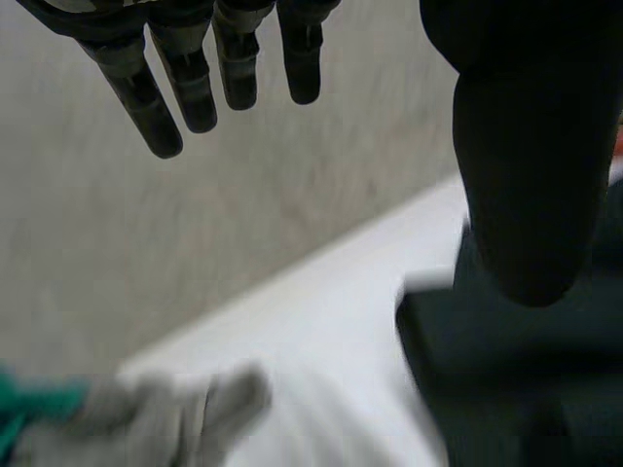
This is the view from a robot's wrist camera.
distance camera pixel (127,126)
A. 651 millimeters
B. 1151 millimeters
A.
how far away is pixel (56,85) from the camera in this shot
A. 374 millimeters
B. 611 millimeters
B.
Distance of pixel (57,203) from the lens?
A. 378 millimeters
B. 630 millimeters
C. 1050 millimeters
B.
